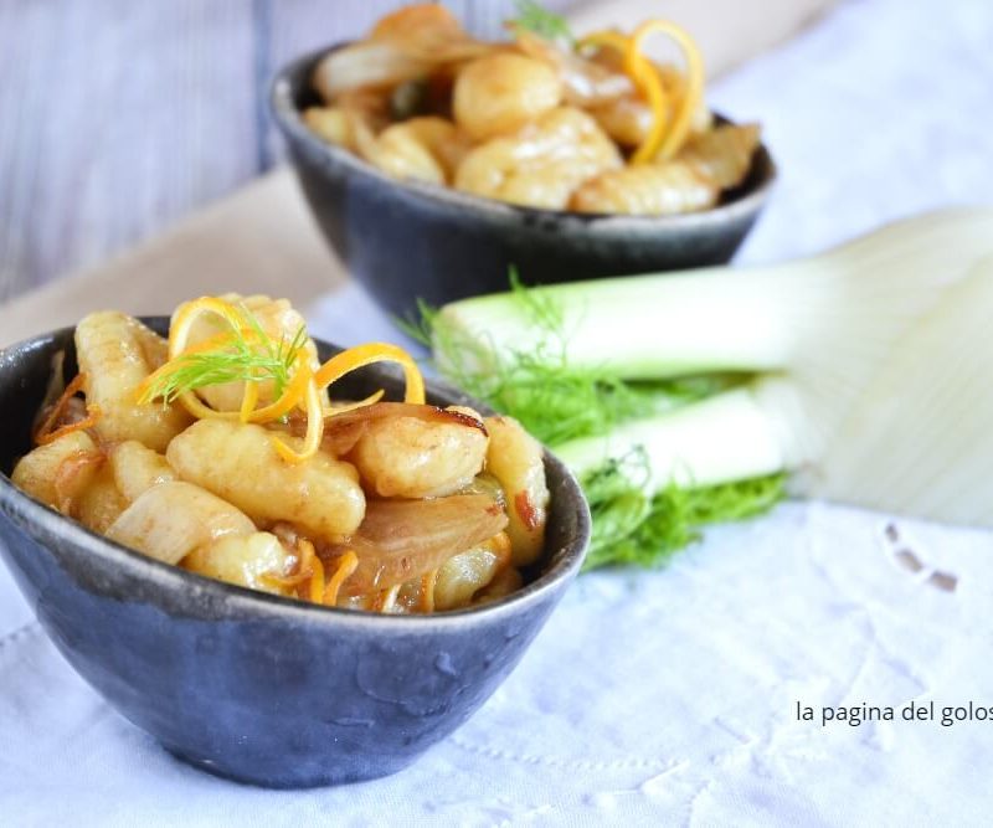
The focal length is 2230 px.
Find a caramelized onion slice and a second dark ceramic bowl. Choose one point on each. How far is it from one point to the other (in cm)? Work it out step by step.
Caramelized onion slice: pixel (416, 538), depth: about 41.6 cm
Second dark ceramic bowl: pixel (487, 229), depth: about 54.9 cm
Gap in the image plane: about 7.0 cm
Depth gap = 54.9 - 41.6 = 13.3 cm
Straight-line distance = sqrt(gap in the image plane^2 + depth gap^2) = sqrt(7.0^2 + 13.3^2) = 15.0 cm
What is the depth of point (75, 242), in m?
0.718
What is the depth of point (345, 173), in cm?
56.0
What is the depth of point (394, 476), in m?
0.418
